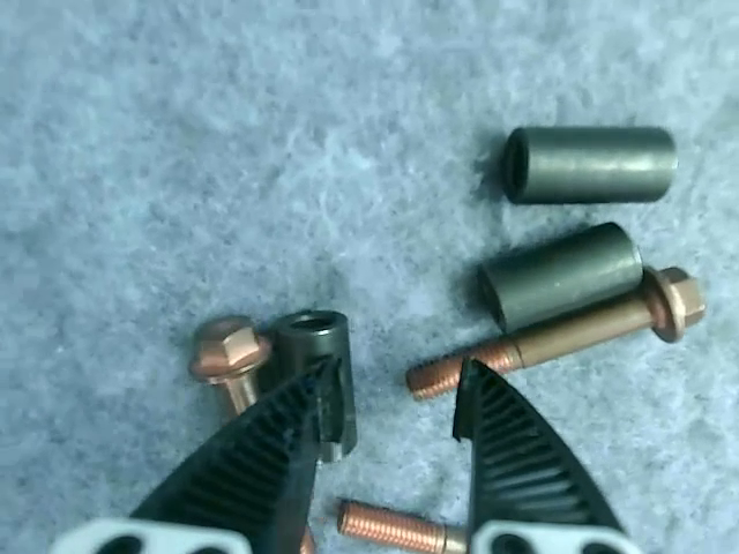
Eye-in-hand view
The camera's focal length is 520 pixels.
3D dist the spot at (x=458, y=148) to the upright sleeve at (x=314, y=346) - 0.058m
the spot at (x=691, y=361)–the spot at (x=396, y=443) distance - 0.086m
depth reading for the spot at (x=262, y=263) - 0.129m
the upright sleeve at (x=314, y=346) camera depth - 0.116m
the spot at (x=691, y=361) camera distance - 0.146m
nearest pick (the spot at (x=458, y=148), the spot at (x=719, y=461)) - the spot at (x=458, y=148)
